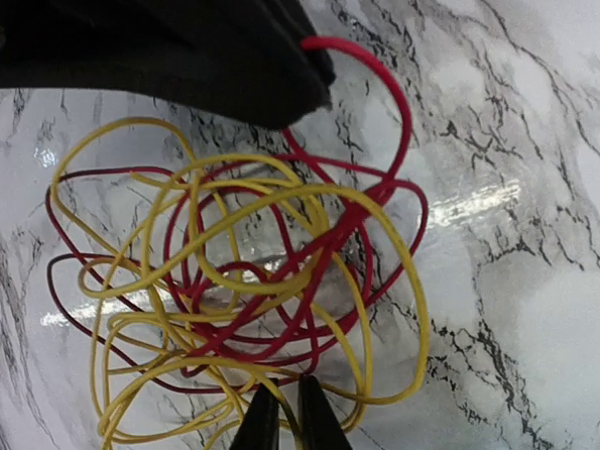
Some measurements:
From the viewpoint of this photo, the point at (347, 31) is 0.105 m away.
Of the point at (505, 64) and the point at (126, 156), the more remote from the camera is the point at (126, 156).
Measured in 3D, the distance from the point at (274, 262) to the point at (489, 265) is 0.066 m.
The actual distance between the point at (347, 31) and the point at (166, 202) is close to 0.086 m.
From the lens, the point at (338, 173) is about 0.105 m away.
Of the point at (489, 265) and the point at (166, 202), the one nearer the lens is the point at (489, 265).
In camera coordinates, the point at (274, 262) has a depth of 0.109 m.
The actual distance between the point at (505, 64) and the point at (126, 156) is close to 0.144 m.
